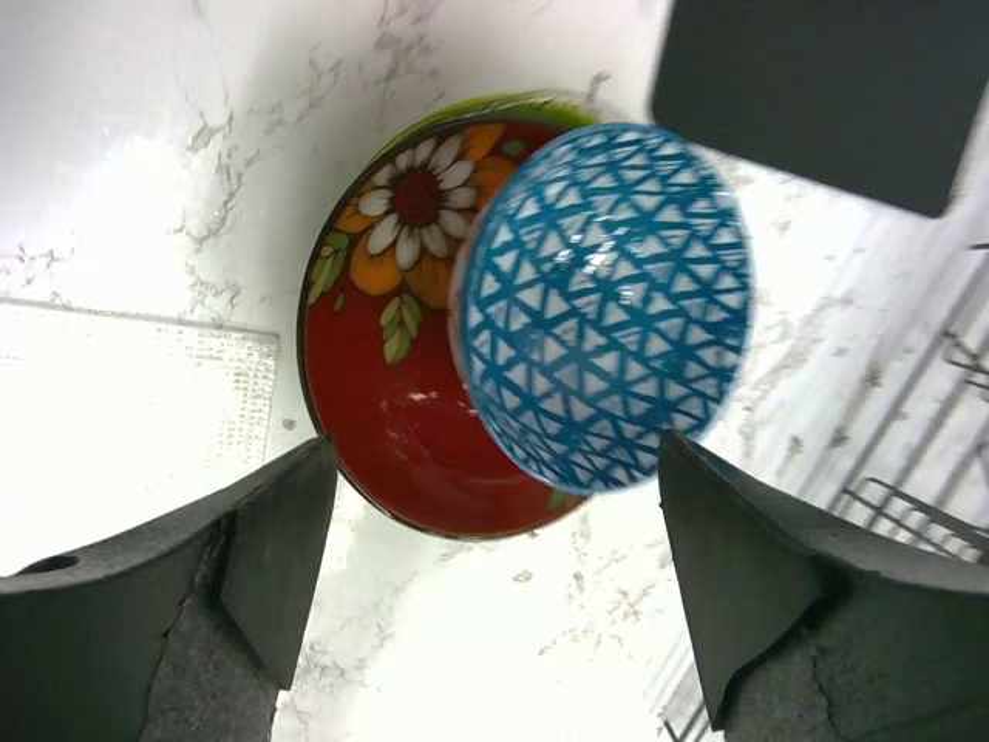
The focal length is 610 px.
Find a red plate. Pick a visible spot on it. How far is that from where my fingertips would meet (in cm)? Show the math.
Where the fingertips would meet: at (496, 449), depth: about 14.9 cm
Red plate: at (387, 394), depth: about 21.9 cm
Ahead = object depth - fingertip depth = 21.9 - 14.9 = 7.0 cm
Right of the fingertips: about -4.0 cm
Down from the fingertips: about -1.1 cm
Distance = sqrt(ahead^2 + right^2 + down^2) = sqrt(7.0^2 + (-4.0)^2 + (-1.1)^2) = 8.1 cm
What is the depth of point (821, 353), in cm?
34.6
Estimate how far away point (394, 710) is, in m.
0.307
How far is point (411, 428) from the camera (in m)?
0.226
